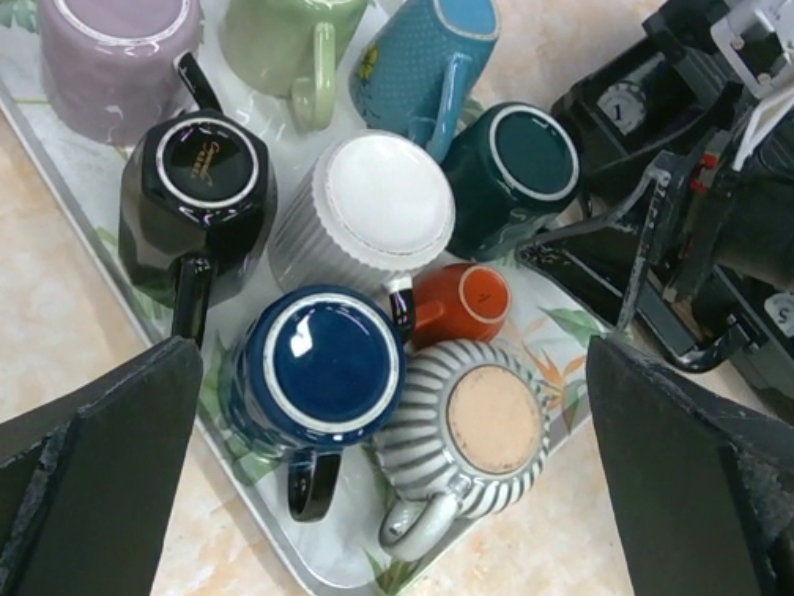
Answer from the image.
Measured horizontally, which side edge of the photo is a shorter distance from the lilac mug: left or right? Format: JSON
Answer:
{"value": "left"}
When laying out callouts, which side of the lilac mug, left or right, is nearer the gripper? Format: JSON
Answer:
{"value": "right"}
